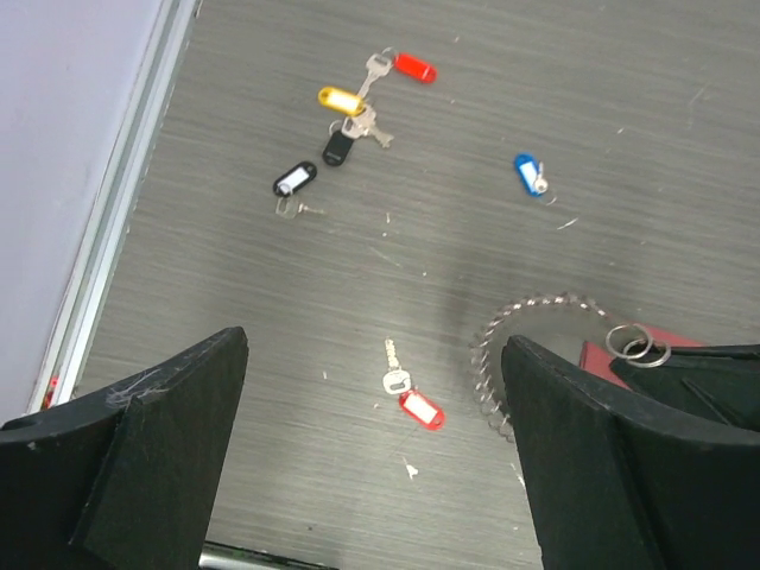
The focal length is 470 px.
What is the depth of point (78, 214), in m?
0.459
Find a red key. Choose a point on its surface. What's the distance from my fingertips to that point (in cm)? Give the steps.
Where the fingertips would meet: at (373, 340), depth ≈ 14.9 cm
Red key: at (407, 64), depth ≈ 48.5 cm
Ahead = object depth − fingertip depth = 48.5 − 14.9 = 33.6 cm
Right of the fingertips ≈ 3.1 cm
Down from the fingertips ≈ -24.9 cm
Straight-line distance = √(ahead² + right² + down²) = √(33.6² + 3.1² + (-24.9)²) = 41.9 cm
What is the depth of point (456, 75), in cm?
49.2
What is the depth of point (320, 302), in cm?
45.2
